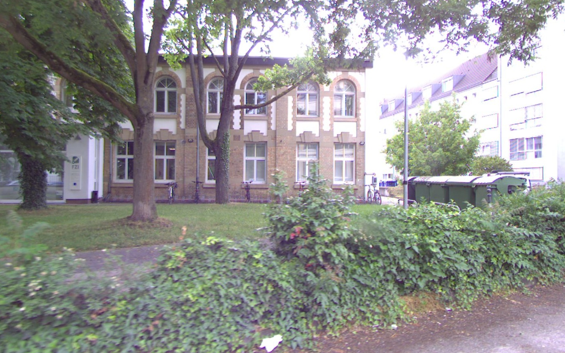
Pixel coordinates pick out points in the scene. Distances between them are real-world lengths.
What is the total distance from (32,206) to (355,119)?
16.2m

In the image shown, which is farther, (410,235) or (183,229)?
(183,229)

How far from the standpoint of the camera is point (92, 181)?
807 inches

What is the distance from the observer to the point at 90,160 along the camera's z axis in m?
19.7

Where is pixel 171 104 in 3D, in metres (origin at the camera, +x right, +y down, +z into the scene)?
(-7.35, -4.57, 26.08)

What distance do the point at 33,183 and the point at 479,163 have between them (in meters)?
40.5

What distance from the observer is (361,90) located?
2265 cm

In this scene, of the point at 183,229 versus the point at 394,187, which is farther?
the point at 394,187

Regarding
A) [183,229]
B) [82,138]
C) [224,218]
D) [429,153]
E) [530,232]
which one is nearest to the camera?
[530,232]

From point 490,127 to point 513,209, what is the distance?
156 ft

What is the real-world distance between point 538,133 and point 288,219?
45.0m

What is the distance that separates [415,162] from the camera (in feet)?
119

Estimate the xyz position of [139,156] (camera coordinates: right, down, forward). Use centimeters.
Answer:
(-326, -45, 895)

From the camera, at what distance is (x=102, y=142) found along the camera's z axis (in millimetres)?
21188

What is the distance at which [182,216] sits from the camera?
11.0 meters

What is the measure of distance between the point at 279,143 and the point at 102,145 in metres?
9.60

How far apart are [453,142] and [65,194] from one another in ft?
99.0

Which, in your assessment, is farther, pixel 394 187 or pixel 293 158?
pixel 394 187

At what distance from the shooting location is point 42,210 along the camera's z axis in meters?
12.1

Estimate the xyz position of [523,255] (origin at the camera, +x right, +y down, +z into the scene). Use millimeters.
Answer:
(3368, 1062, 5782)

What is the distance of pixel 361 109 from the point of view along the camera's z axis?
74.3ft

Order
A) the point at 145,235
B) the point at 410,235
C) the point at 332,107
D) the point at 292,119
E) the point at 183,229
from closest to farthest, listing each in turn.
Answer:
the point at 410,235
the point at 145,235
the point at 183,229
the point at 292,119
the point at 332,107

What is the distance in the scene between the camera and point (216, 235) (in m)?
7.71
